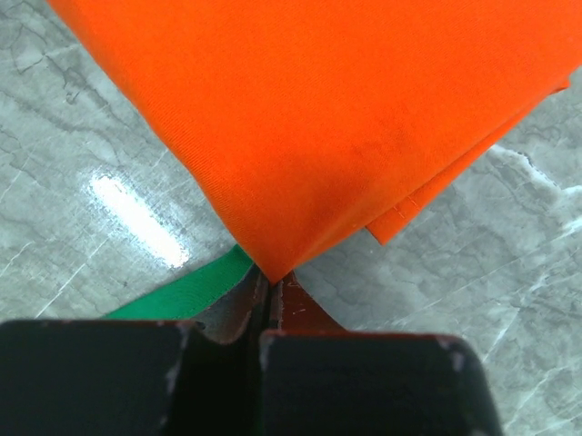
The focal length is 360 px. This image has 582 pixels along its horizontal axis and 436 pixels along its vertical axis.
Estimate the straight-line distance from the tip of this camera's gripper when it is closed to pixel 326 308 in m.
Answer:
0.033

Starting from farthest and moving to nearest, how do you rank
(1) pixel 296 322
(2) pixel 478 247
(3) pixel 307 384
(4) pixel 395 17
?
(2) pixel 478 247 → (4) pixel 395 17 → (1) pixel 296 322 → (3) pixel 307 384

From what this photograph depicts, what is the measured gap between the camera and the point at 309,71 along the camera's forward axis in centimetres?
13.5

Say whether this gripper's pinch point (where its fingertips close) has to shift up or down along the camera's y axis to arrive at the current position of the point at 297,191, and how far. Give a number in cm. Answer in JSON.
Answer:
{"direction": "up", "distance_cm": 2.9}

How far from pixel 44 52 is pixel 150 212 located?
73 millimetres

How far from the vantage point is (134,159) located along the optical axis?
0.145m

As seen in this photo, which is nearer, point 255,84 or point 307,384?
point 307,384

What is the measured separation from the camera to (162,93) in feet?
0.447

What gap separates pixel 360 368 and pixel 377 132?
12.1cm

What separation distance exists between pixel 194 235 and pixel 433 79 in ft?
0.375

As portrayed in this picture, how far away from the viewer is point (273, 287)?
0.109m

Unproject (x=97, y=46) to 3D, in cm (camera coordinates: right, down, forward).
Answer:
(-7.3, -6.6, 13.4)

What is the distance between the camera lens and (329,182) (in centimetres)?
14.1

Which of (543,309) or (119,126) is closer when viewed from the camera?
(119,126)

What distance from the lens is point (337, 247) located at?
0.155 metres

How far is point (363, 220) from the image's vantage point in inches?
5.64

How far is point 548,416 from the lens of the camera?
0.571 feet

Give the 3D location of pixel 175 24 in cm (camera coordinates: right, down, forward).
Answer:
(-4.3, -7.4, 13.2)

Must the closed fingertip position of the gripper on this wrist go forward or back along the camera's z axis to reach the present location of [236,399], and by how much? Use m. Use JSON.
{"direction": "back", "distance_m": 0.090}

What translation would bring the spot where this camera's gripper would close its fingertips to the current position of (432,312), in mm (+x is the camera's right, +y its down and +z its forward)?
(71, 24, 13)

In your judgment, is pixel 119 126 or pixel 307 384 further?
pixel 119 126

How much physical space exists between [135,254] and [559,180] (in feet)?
0.615

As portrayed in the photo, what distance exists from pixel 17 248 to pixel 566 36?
236mm

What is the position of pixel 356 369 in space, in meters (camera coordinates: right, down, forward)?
(0.006, 0.013, 0.031)

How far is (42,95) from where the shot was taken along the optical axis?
0.458 ft

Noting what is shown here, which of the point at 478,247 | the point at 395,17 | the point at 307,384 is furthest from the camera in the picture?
the point at 478,247
